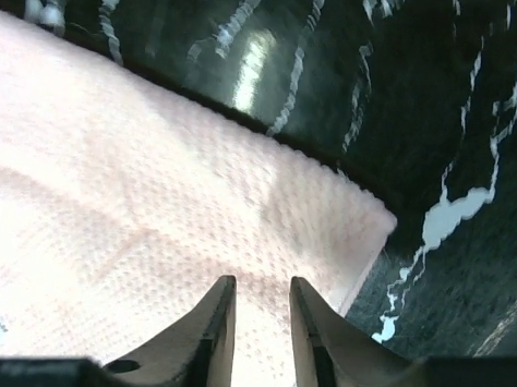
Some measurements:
For the fingers to line up with the cloth at (x=86, y=200), the hand should shift 8.1 centimetres left.
From the viewpoint of this photo, the cloth at (x=86, y=200) is 19.6 centimetres away.
